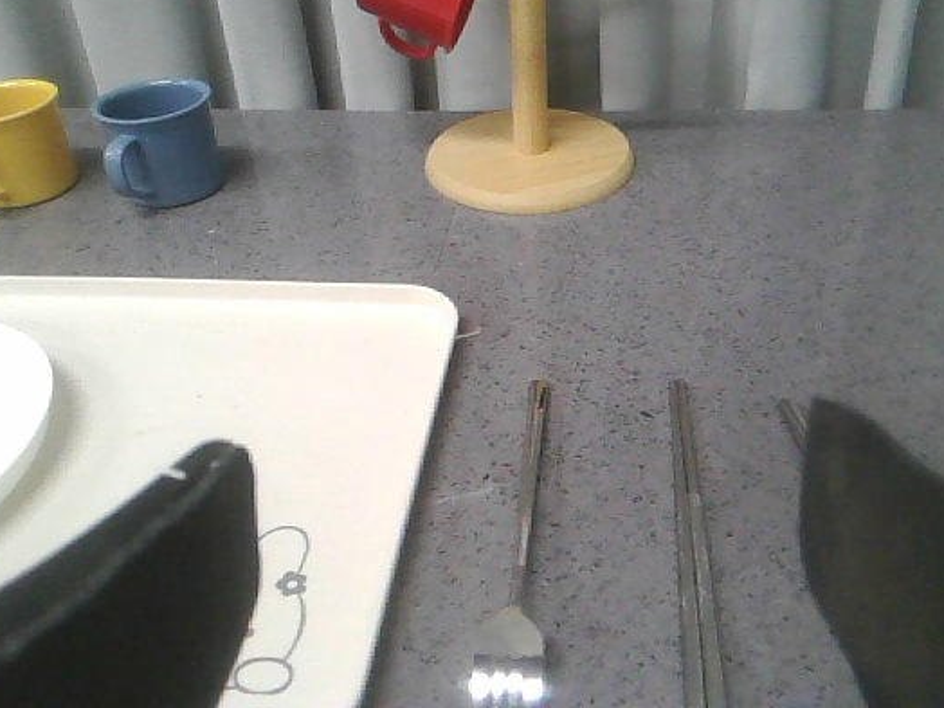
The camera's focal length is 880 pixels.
What lateral offset separates the round white plate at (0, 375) from the gripper's fingertips? A rough figure will do. Tell me briefly. -> Probably 260 millimetres left.
How far should I advance the hand so its fingertips are level with the round white plate? A rough figure will do. Answer in a sentence. -> The round white plate is 293 millimetres ahead.
